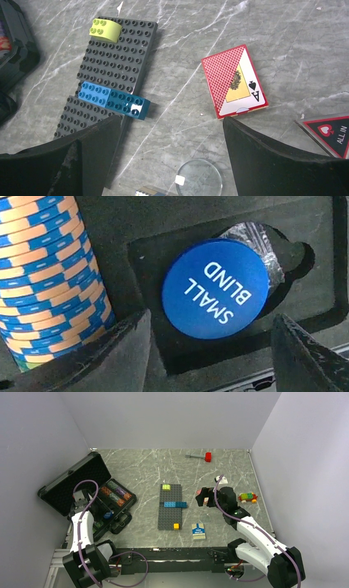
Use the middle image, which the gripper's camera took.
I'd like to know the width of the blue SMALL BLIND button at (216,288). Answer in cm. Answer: 4.9 centimeters
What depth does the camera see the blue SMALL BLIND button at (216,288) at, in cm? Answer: 16.1 centimeters
